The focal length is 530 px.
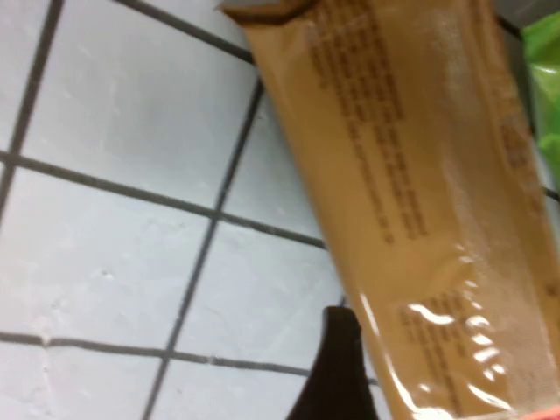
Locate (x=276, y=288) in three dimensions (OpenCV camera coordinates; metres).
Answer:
(0.000, 0.022, 0.164)

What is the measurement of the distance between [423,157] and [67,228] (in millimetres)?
90

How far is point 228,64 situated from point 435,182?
62 millimetres

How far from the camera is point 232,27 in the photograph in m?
0.138

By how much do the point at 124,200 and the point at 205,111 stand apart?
32mm

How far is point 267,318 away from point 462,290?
0.060 meters

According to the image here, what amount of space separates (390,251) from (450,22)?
0.057 meters

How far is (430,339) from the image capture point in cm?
13.9

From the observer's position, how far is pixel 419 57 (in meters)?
0.127

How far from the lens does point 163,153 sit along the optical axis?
5.45 inches

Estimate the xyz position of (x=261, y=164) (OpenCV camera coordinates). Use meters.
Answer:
(-0.004, -0.015, 0.152)

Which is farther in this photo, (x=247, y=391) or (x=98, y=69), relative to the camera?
(x=247, y=391)

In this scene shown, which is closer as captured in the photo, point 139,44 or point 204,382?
point 139,44

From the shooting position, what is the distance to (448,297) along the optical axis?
0.453 ft

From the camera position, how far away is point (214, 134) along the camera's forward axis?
0.143 m

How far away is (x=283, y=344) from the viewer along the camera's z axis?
6.74 inches

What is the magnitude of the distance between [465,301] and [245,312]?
0.064m

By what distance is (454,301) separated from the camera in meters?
0.138

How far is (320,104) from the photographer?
0.129 metres

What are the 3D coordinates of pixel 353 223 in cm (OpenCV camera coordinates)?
(2.0, 0.2, 13.5)
